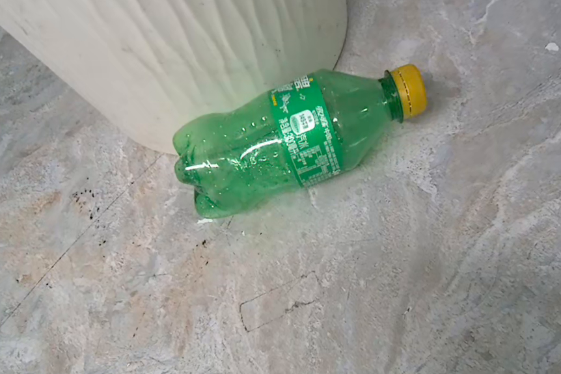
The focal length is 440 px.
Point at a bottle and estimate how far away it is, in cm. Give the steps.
Location: (301, 134)
Opposite edges: (179, 181), (423, 84)
Span in the image = √((423 − 179)² + (181 − 84)²) = 263 px
True span ≈ 15.8 cm
Distance from the camera = focal length × true span ÷ span in the image = 440 × 15.8 ÷ 263 = 26.4 cm
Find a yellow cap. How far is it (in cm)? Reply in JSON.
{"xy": [405, 74], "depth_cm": 27.1}
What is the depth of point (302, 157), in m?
0.261
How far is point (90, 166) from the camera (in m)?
0.353
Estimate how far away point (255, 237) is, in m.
0.300
